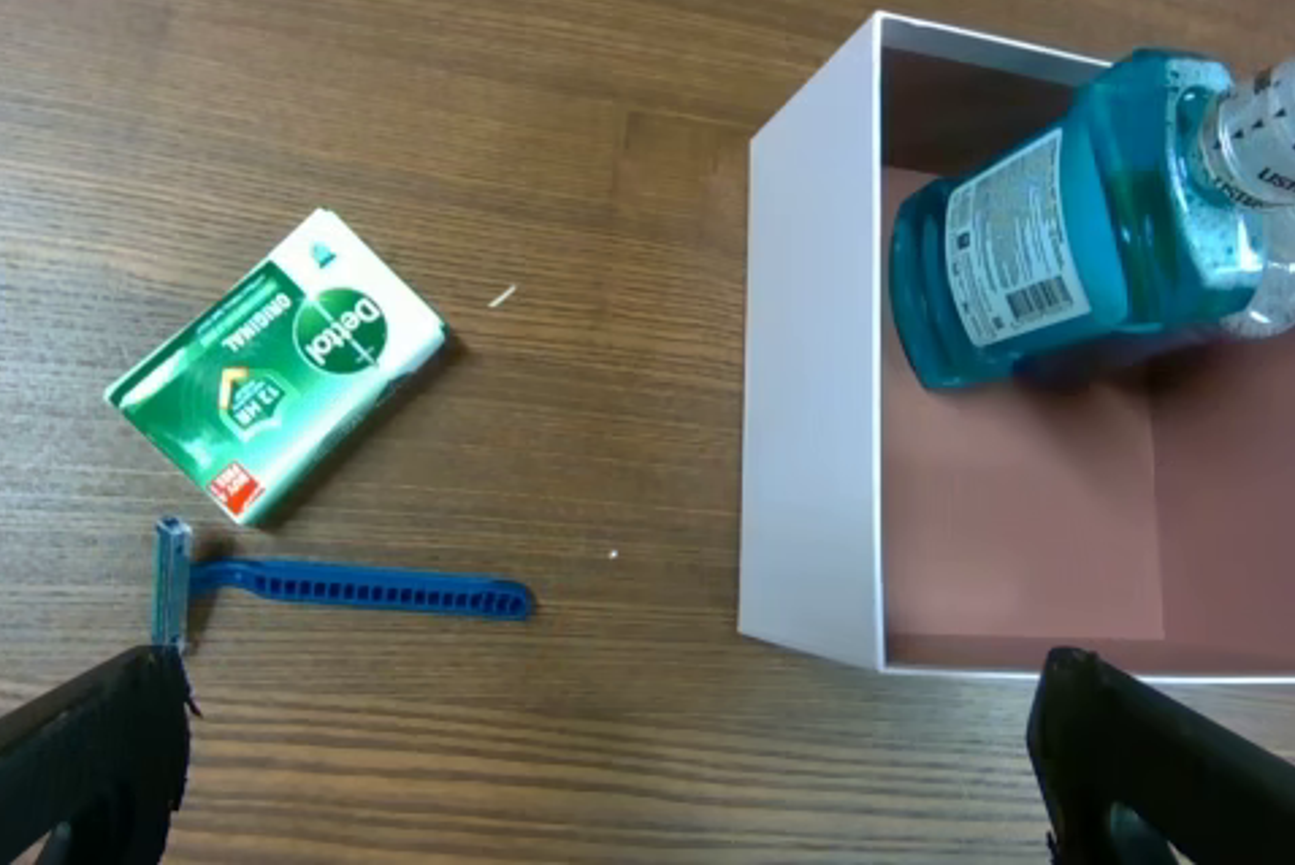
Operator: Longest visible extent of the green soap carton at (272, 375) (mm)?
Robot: 84
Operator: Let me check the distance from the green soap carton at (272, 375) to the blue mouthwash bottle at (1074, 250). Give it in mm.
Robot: 239
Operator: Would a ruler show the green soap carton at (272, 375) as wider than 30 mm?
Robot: yes
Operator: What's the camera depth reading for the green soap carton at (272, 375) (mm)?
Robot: 262
